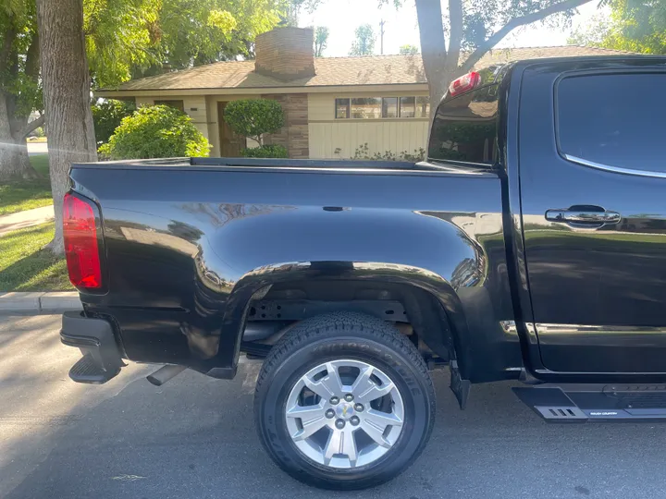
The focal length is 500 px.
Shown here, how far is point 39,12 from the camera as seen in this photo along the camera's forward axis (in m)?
6.28

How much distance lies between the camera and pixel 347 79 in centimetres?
1515

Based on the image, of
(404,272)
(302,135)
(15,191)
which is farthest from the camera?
(302,135)

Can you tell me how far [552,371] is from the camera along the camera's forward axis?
2.55 meters

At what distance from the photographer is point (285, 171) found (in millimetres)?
2414

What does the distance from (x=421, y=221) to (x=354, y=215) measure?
32 cm

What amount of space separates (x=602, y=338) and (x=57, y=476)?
2.96 metres

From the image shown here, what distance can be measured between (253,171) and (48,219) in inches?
345

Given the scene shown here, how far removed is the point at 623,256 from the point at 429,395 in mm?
1156

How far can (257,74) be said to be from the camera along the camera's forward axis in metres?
16.5

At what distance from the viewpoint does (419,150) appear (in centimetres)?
1545

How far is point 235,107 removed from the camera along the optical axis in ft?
45.9

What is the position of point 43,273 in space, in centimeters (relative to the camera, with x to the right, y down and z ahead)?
(-355, 29, 610)

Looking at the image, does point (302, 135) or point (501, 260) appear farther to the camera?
point (302, 135)

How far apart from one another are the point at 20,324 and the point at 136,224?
11.4 ft

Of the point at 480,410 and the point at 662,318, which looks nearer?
the point at 662,318

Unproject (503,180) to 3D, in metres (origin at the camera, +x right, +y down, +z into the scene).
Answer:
(0.84, -0.34, 2.43)

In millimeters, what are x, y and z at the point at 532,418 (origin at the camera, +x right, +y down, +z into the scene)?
(1307, 1107, 3262)

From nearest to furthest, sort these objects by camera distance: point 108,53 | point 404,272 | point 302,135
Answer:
point 404,272 → point 108,53 → point 302,135

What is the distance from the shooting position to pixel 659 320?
2475mm

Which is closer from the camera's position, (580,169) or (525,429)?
(580,169)

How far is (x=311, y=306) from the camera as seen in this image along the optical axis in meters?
2.80

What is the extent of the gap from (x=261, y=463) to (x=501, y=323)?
5.03 ft
